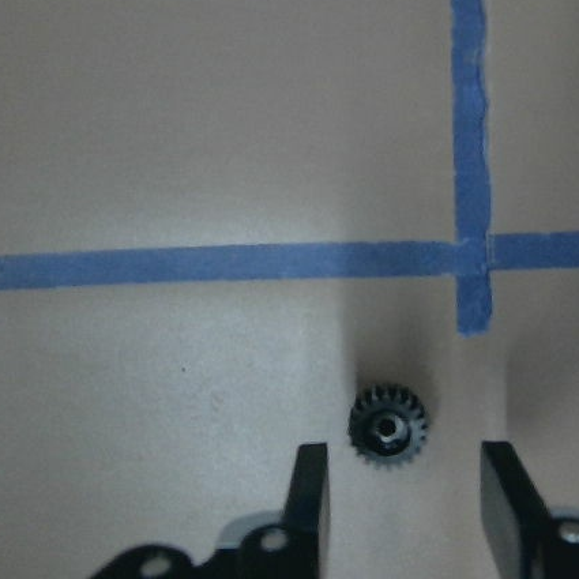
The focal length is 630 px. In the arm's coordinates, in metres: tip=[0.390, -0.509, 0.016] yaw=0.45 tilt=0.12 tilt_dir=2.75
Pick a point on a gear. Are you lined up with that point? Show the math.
Gear: pixel (388, 416)
Going straight down, the gripper lands at: (404, 458)
Gap right in the picture ≈ -0.004 m
Gap up in the picture ≈ 0.012 m
Picture right, in the arm's axes = (cos(yaw), sin(yaw)) = (cos(0.45), sin(0.45)) = (0.900, 0.435)
Picture up, in the arm's axes = (-sin(yaw), cos(yaw)) = (-0.435, 0.900)
Move = gap right × picture right + gap up × picture up = -0.004 × (0.900, 0.435) + 0.012 × (-0.435, 0.900) = (-0.009, 0.009) m
Goal = tip + move = (0.390, -0.509) + (-0.009, 0.009) = (0.381, -0.500) m
Length of the move = √((-0.009)² + 0.009²) = 0.013 m
Lined up (within 0.02 m)? 0.013 < 0.02, so yes
